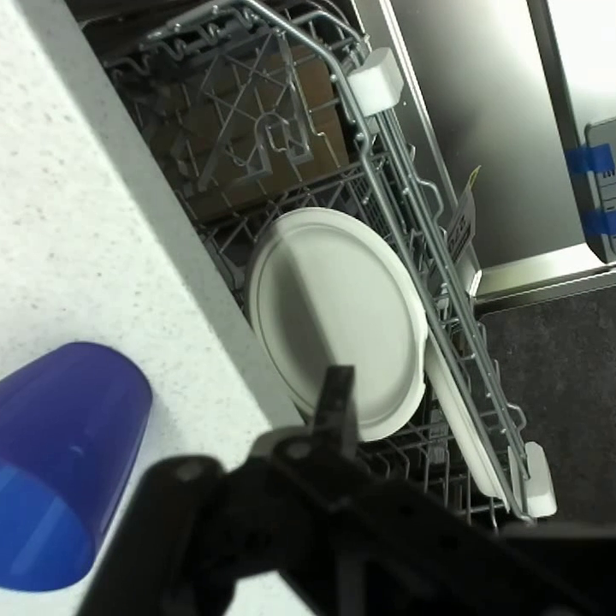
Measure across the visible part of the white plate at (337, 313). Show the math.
True size ≈ 17.4 cm
Edge pixels: (283, 215), (401, 427)
Apparent size = sqrt((401 - 283)^2 + (427 - 215)^2) = 243 px
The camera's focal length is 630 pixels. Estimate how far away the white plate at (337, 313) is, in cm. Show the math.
Distance = focal length * true size / apparent size = 630 * 17.4 / 243 = 45.1 cm
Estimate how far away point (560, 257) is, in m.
0.965
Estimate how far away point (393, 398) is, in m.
0.449
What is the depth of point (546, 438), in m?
1.388
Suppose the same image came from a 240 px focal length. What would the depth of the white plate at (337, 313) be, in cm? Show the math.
Distance = focal length * true size / apparent size = 240 * 17.4 / 243 = 17.2 cm
